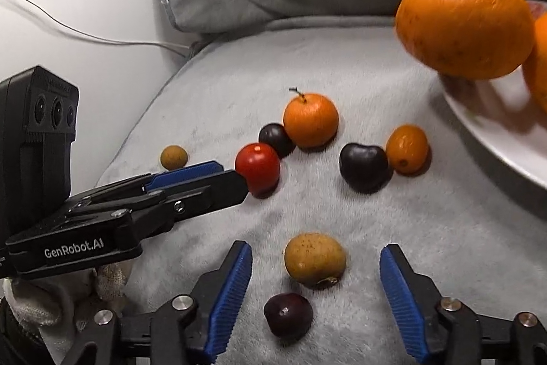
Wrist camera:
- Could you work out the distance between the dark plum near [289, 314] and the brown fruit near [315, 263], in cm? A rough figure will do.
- 3 cm.
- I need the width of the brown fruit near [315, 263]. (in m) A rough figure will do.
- 0.03 m.
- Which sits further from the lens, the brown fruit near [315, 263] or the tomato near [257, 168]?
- The tomato.
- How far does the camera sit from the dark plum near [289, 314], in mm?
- 116 mm.
